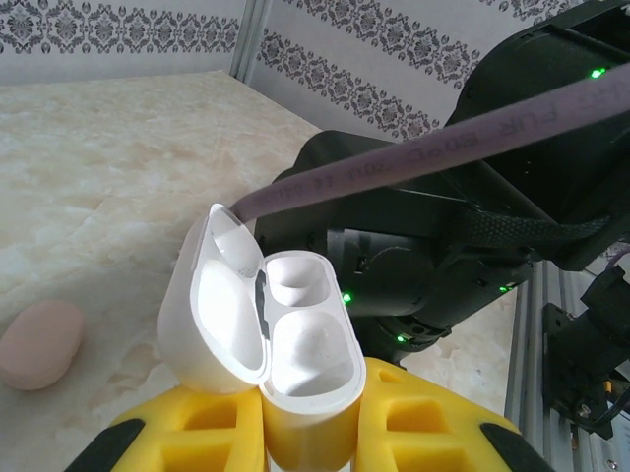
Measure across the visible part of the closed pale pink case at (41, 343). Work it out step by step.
True size ≈ 5.7 cm
Edge pixels: (41, 303), (41, 387)
Size in the image = 387 - 303 = 84 px
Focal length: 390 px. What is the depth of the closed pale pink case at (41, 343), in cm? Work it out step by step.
Depth = focal length · true size / size in the image = 390 · 5.7 / 84 = 26.5 cm
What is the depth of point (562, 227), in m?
0.137
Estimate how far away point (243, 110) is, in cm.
71.7
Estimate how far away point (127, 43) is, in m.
0.628
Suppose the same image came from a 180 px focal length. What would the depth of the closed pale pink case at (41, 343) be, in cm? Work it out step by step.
Depth = focal length · true size / size in the image = 180 · 5.7 / 84 = 12.2 cm
